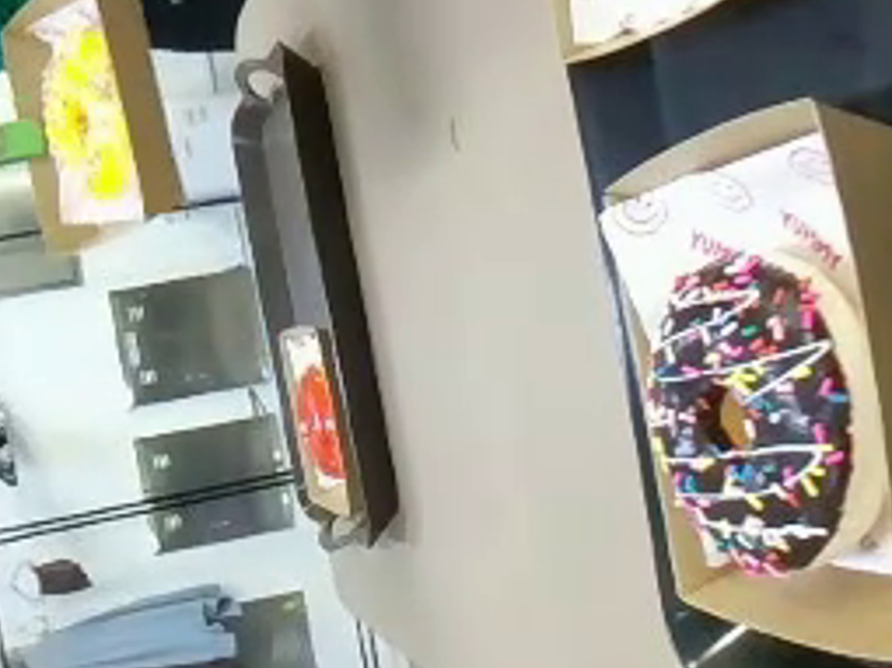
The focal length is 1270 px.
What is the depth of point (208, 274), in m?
4.682
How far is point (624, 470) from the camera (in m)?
0.536
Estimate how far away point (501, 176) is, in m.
0.601
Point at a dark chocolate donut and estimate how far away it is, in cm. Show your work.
Location: (743, 344)
Edge pixels: (707, 268), (799, 569)
Size in pixels = sqrt((799 - 707)^2 + (569 - 268)^2) = 315 px
Real size: about 9.0 cm
Depth = focal length * real size / size in pixels = 1270 * 9.0 / 315 = 36.3 cm
